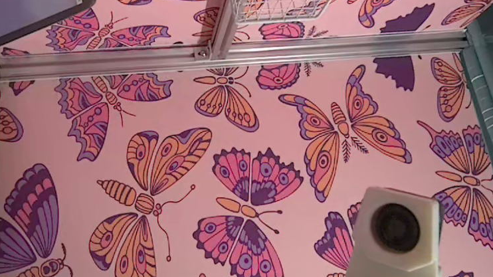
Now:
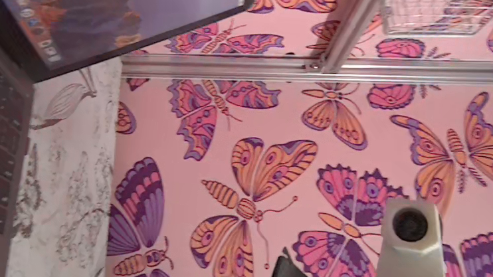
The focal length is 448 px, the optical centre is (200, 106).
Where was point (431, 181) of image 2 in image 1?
[319, 154]
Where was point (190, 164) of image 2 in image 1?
[84, 165]
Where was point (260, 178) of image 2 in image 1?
[157, 171]
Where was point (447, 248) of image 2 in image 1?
[336, 215]
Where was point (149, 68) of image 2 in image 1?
[32, 69]
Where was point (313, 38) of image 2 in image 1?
[198, 26]
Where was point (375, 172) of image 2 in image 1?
[268, 151]
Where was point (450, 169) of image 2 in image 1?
[335, 140]
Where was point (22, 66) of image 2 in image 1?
out of view
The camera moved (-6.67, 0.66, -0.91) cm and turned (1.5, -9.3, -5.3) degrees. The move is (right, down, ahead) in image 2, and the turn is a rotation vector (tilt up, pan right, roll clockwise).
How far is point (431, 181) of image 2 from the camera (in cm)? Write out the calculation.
In image 1: (319, 154)
Lens distortion: small
Corrected for the turn = (319, 154) rotated by (-1.5, 9.3, 5.3) degrees = (396, 184)
Shift in x = 396 − 431 = -35 px
Pixels from centre = 396 − 200 = 196 px
Depth = (focal length × move right − pixels from centre × move ahead) ÷ shift = (448 × (-6.67) − 196 × (-0.91)) ÷ (-35) = (-2988.16 − (-178.36)) ÷ (-35) = -2809.8 ÷ (-35) = 80.3 cm
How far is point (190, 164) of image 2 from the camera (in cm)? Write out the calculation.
In image 1: (84, 165)
Lens distortion: small
Corrected for the turn = (84, 165) rotated by (-1.5, 9.3, 5.3) degrees = (153, 168)
Shift in x = 153 − 190 = -37 px
Pixels from centre = 153 − 200 = -47 px
Depth = (focal length × move right − pixels from centre × move ahead) ÷ shift = (448 × (-6.67) − (-47) × (-0.91)) ÷ (-37) = (-2988.16 − 42.77) ÷ (-37) = -3030.93 ÷ (-37) = 81.9 cm
